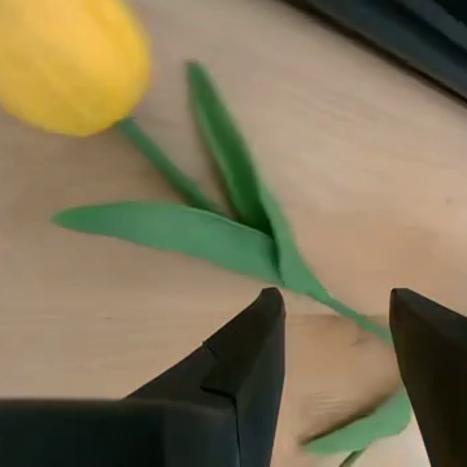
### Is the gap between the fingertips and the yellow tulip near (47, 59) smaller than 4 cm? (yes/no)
No.

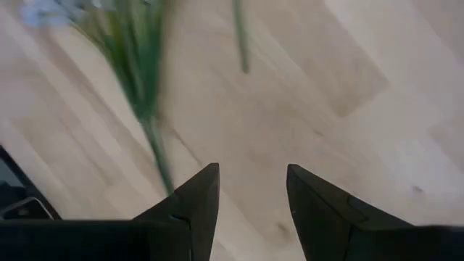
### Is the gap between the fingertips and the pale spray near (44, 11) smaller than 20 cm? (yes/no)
No.

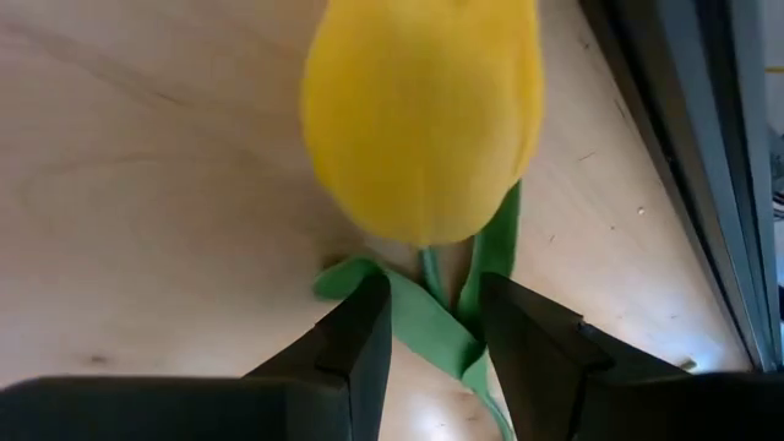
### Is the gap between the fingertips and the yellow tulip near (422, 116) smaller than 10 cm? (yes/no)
Yes.

